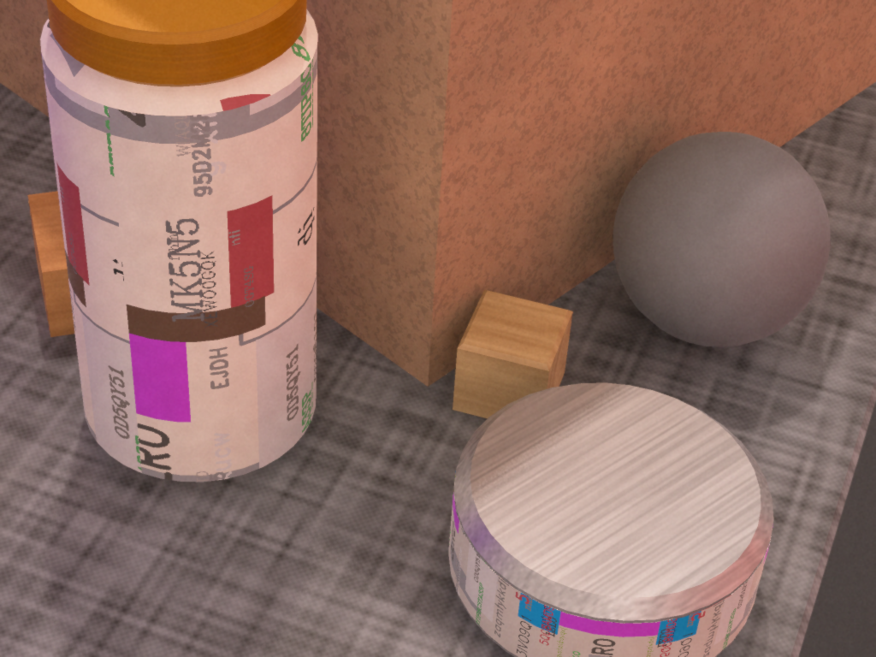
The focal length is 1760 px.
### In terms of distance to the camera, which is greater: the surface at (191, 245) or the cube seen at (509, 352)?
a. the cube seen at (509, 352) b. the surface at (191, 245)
a. the cube seen at (509, 352)

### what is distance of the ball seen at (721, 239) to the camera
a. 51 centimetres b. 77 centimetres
a. 51 centimetres

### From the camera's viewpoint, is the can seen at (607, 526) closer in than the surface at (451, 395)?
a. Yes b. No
a. Yes

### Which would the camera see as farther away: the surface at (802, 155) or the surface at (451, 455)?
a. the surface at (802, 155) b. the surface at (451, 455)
a. the surface at (802, 155)

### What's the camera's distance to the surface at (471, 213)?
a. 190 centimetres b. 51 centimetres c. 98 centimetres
b. 51 centimetres

